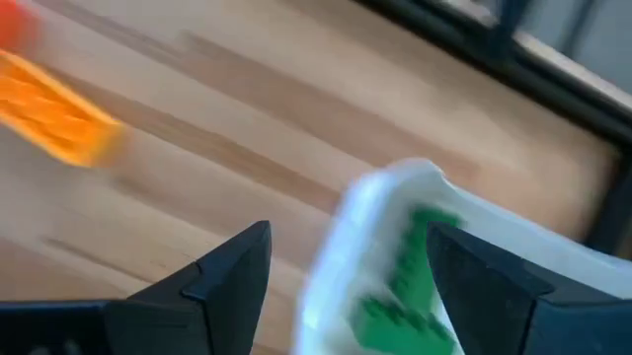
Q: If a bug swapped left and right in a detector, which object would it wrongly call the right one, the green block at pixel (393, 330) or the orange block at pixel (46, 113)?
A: The orange block.
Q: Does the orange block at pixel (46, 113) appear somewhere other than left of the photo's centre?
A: No.
